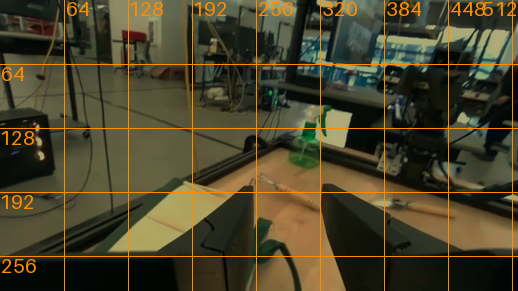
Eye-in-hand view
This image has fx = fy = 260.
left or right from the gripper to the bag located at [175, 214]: Left.
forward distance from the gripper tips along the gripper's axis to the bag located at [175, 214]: 14.8 centimeters.
